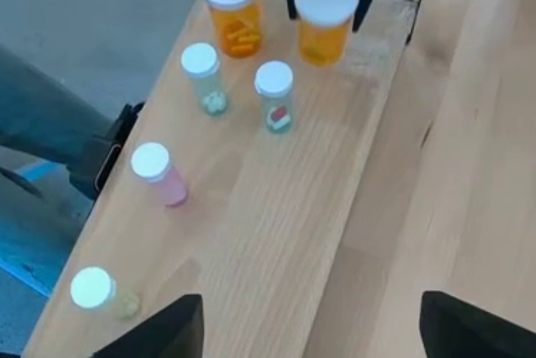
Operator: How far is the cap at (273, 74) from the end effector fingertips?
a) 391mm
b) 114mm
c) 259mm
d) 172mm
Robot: c
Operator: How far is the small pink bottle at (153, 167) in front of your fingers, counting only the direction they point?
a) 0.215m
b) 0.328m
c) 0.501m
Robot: a
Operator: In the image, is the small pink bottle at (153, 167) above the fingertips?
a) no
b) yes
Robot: b
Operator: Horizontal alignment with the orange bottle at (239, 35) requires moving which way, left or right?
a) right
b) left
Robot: b
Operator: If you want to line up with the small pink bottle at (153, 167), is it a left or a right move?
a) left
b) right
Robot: a
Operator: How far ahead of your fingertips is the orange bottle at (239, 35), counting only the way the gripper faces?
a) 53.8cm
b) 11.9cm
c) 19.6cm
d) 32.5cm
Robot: d
